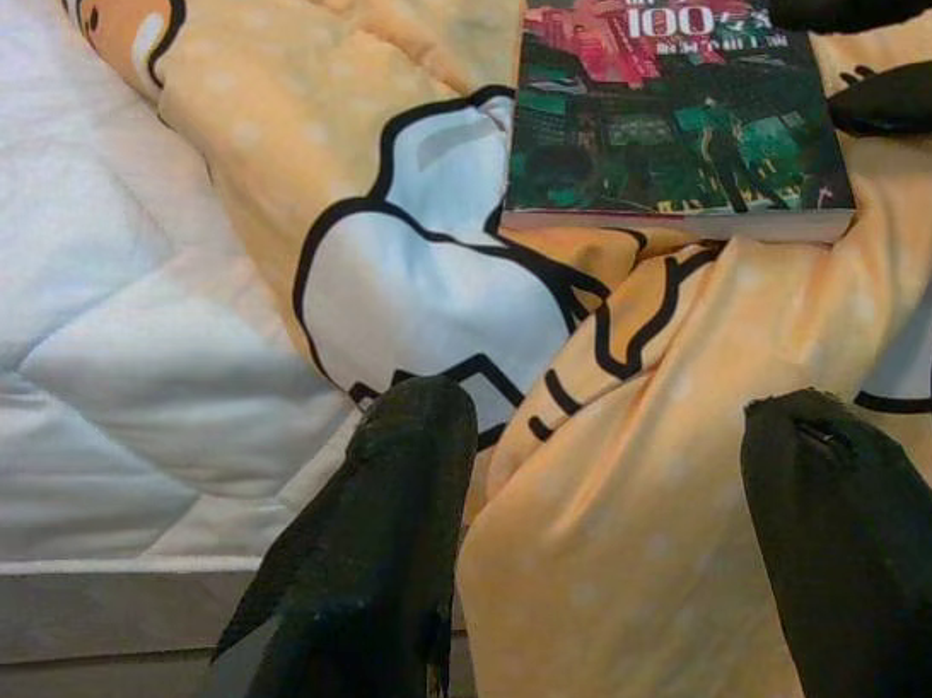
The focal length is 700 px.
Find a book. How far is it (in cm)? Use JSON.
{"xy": [673, 111], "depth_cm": 29.2}
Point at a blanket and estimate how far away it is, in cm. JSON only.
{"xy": [338, 82], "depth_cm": 26.4}
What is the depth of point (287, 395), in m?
0.286
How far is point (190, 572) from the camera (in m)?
0.336
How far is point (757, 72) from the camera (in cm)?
30.2
